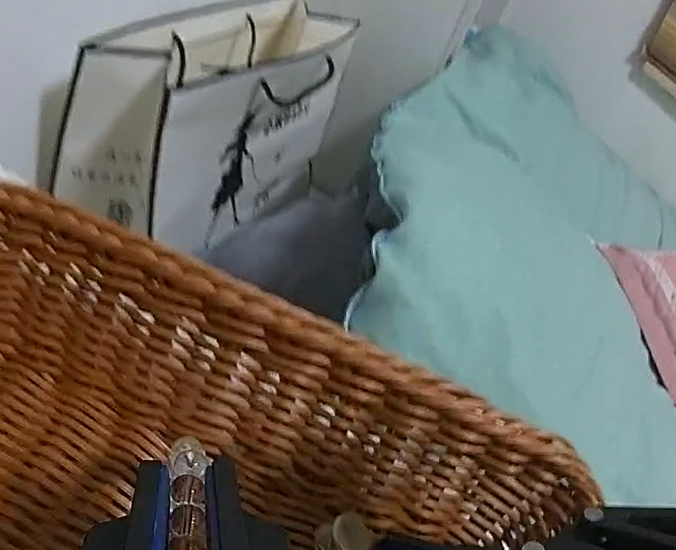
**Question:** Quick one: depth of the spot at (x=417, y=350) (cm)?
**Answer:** 26.2 cm

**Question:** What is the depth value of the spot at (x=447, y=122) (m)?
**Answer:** 0.590 m

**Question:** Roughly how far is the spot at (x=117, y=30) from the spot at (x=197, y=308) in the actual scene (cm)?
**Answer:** 28.6 cm

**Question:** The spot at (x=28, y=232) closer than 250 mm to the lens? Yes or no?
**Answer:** yes

